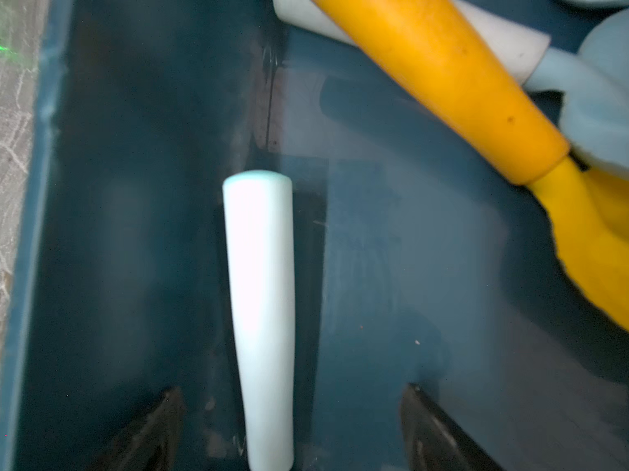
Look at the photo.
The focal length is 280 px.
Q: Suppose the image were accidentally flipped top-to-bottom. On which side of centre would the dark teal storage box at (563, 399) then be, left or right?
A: right
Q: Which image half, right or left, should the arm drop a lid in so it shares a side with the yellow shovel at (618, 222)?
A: right
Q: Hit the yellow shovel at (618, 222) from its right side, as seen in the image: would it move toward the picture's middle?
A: yes
